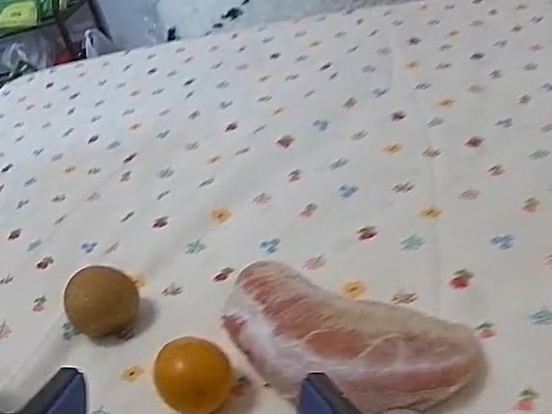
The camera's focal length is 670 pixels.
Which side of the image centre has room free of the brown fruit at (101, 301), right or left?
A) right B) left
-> A)
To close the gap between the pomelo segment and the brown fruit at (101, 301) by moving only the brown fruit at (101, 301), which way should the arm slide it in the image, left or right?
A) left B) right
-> B)
